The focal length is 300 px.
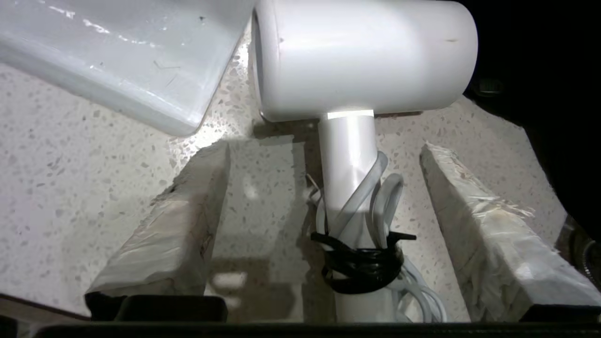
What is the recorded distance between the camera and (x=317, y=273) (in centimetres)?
22.9

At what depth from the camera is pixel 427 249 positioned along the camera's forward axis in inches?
9.73

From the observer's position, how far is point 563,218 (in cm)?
28.6

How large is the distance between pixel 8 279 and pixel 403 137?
280 mm

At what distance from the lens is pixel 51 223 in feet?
0.610

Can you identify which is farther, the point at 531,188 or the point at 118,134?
the point at 531,188

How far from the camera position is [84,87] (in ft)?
0.613

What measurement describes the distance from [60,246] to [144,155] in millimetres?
76

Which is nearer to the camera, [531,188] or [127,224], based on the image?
[127,224]

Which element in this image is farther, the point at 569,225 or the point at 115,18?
the point at 569,225

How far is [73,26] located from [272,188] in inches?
6.36

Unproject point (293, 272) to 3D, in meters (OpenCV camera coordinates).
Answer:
(-0.007, 0.075, 0.225)

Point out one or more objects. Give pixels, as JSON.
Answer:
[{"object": "hair dryer", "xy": [357, 141]}, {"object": "cord", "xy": [375, 263]}]

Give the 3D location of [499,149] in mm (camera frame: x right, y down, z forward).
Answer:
(172, -19, 265)

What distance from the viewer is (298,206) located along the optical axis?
22.4 cm

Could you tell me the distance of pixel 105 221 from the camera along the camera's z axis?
193 millimetres

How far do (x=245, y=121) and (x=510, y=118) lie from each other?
0.228 metres

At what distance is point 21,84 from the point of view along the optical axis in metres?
0.178
